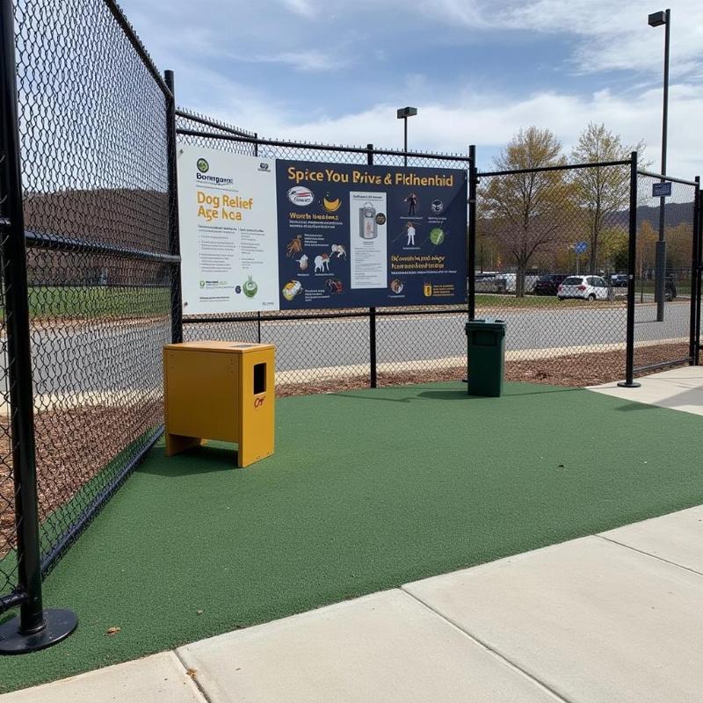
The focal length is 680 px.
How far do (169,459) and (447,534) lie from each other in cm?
263

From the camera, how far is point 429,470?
17.3 ft

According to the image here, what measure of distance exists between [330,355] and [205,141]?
703 centimetres

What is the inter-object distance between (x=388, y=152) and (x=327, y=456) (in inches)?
171

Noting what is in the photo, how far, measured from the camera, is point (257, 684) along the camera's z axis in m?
2.53

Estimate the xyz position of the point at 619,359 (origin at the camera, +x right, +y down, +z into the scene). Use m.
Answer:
(4.74, 0.15, 11.97)

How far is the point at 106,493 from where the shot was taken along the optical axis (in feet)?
14.5

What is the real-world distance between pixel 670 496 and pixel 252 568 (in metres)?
2.96

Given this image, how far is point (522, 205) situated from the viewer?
21.2 m

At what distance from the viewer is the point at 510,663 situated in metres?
2.68

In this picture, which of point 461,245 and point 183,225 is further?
point 461,245

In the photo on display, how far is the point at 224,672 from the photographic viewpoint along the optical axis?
2.60m

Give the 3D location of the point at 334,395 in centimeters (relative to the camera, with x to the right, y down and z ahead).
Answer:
(-21, 55, 843)

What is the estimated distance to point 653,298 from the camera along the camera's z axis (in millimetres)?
21922

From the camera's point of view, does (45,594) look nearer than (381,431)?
Yes

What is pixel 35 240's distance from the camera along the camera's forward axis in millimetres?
2910

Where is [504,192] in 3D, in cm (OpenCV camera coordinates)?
(486, -506, 2144)

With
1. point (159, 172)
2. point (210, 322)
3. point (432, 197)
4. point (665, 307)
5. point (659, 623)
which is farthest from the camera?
point (665, 307)

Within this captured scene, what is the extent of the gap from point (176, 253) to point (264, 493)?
9.81 ft

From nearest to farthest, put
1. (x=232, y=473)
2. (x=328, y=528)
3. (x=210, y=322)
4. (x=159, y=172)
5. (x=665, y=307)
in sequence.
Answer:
(x=328, y=528)
(x=232, y=473)
(x=159, y=172)
(x=210, y=322)
(x=665, y=307)

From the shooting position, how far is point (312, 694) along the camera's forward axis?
2.47m

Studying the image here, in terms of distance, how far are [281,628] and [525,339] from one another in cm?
1508

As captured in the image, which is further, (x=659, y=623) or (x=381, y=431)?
(x=381, y=431)
